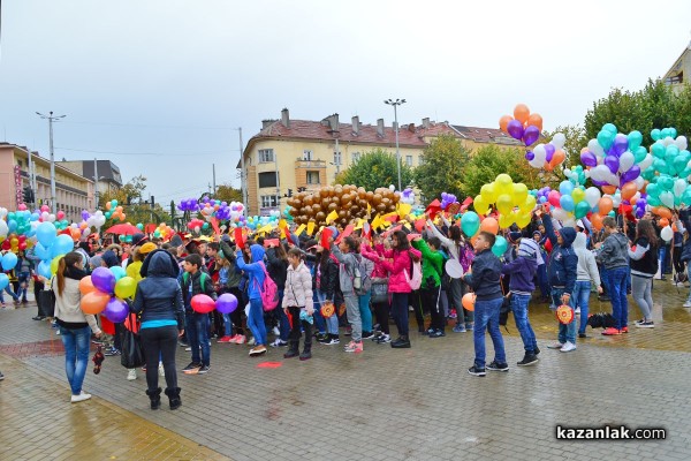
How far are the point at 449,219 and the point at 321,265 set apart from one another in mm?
4729

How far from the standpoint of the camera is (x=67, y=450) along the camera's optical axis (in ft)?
16.3

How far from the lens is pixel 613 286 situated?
7.98m

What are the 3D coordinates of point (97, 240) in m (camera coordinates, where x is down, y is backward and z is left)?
(0.25, -14.22, 6.43)

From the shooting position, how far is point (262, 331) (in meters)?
8.39

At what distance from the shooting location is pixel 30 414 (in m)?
6.04

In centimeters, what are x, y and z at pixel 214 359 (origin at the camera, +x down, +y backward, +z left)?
(191, -818, 195)

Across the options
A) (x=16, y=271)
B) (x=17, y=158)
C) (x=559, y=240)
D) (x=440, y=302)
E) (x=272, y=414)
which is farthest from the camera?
(x=17, y=158)

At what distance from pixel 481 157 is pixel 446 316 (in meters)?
32.0

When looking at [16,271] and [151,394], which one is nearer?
[151,394]

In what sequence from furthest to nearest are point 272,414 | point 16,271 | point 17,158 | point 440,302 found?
point 17,158, point 16,271, point 440,302, point 272,414

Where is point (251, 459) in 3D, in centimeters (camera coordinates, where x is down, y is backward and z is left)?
(189, -454, 78)

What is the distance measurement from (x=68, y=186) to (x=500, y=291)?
82051 mm

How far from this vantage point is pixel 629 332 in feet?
26.9

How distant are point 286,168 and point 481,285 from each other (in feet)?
179

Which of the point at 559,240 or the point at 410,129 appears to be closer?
the point at 559,240

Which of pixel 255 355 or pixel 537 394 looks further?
pixel 255 355

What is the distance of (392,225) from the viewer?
1052 centimetres

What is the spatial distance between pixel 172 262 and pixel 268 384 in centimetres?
194

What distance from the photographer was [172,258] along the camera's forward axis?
19.6ft

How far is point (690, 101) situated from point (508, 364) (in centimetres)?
2177

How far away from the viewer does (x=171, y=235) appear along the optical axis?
1318 cm

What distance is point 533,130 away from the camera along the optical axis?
30.2ft
